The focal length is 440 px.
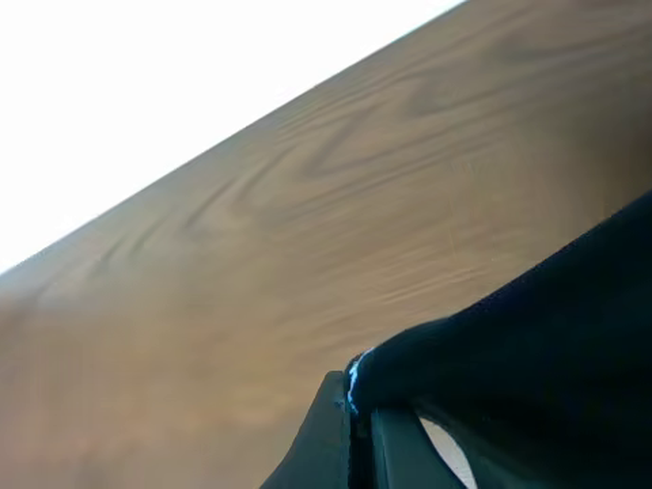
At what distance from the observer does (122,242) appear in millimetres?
669

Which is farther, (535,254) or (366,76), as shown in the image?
(366,76)

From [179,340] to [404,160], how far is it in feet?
1.13

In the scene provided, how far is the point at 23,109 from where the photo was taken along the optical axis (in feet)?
1.63

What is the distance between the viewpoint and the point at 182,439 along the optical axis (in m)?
0.51

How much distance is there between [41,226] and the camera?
2.488ft

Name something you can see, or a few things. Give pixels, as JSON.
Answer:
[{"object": "black T-shirt", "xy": [606, 313]}]

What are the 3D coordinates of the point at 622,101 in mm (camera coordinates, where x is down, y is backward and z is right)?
(-111, -321, 229)

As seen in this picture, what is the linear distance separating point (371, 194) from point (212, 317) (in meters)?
0.24

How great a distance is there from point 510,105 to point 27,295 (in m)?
0.83

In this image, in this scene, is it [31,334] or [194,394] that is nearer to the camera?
[194,394]

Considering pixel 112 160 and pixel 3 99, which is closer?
pixel 3 99

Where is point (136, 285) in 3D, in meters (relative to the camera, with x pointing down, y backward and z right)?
(0.057, -0.625, -0.259)

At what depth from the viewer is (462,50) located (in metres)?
0.41

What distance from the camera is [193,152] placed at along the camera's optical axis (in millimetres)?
609

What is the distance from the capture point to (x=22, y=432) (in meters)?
0.71

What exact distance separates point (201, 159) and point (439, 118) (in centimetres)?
33.5

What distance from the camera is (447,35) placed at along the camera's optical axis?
16.71 inches
